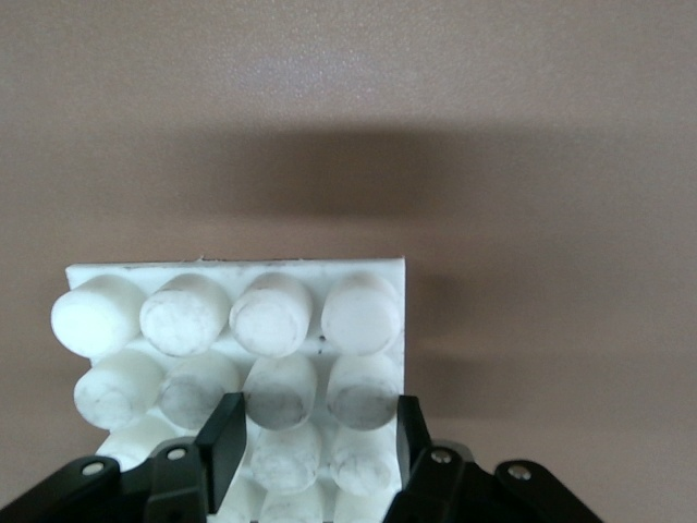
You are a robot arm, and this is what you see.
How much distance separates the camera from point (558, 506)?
Approx. 9.4 cm.
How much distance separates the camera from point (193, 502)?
Approx. 9.1 cm.
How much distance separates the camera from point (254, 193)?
Approx. 15.1 cm.
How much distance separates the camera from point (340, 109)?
Approx. 14.0 cm.
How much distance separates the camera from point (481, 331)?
Approx. 16.6 cm.
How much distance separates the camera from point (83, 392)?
Approx. 14.8 cm.
